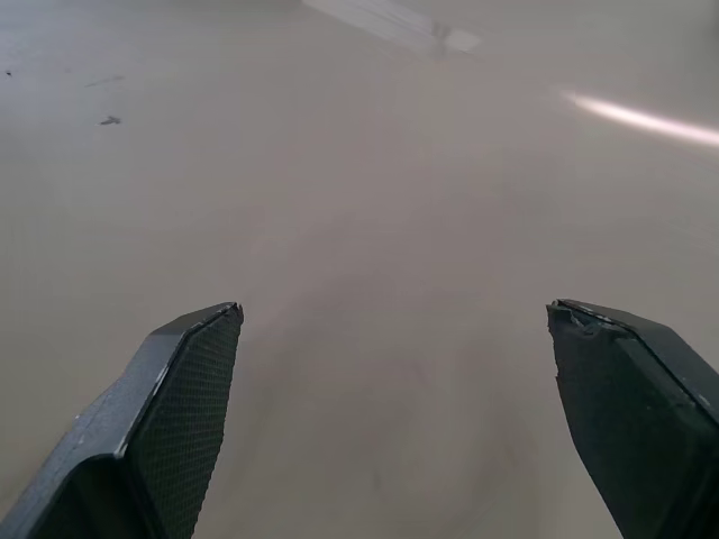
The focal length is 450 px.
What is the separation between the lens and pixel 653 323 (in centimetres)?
7.6

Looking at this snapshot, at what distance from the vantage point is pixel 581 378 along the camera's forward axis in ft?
0.275

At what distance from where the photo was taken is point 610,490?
0.073m

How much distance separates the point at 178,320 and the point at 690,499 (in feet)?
0.277

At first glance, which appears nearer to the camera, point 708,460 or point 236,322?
point 708,460

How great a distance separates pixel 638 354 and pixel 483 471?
1.92 inches

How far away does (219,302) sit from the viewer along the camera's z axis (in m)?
0.125

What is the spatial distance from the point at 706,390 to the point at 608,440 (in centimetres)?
1.9

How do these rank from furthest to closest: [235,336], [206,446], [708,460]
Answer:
1. [235,336]
2. [206,446]
3. [708,460]

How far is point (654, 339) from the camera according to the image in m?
0.071

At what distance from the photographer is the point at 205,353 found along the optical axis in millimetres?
79

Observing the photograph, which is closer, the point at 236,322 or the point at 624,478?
the point at 624,478

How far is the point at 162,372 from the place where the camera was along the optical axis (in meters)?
0.066

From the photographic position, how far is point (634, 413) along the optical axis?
2.66 inches

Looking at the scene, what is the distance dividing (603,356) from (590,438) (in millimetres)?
16

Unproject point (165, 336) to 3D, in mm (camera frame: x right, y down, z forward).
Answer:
(-32, 11, 74)

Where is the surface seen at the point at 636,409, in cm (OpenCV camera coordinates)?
(4.4, 2.1, 6.7)

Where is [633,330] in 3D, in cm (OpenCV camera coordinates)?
(4.7, 1.0, 7.4)

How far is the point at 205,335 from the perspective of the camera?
8.0cm

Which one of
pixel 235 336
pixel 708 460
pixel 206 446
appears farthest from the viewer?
pixel 235 336

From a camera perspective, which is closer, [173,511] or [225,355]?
[173,511]

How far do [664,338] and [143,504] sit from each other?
0.082 metres
